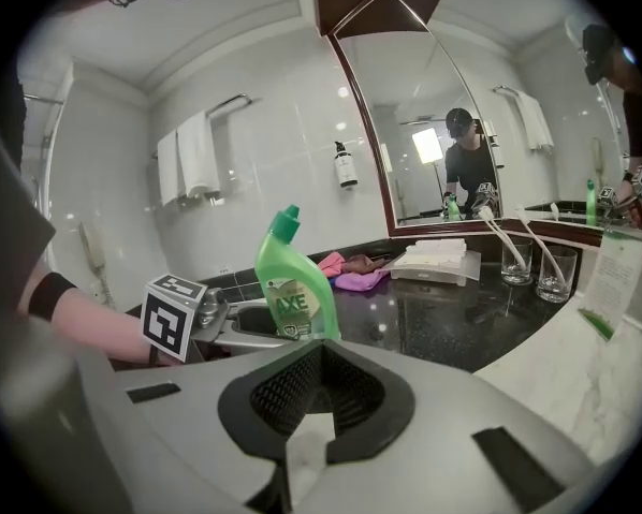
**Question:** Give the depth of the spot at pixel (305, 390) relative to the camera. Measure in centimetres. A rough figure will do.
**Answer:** about 8 centimetres

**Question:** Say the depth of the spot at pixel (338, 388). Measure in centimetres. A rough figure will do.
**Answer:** about 8 centimetres

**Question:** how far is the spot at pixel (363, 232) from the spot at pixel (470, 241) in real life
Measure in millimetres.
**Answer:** about 375 millimetres

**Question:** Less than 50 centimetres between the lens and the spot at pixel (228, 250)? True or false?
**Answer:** false

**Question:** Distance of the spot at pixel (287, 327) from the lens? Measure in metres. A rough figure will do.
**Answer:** about 0.19 metres

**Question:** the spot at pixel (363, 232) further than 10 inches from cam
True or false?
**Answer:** true

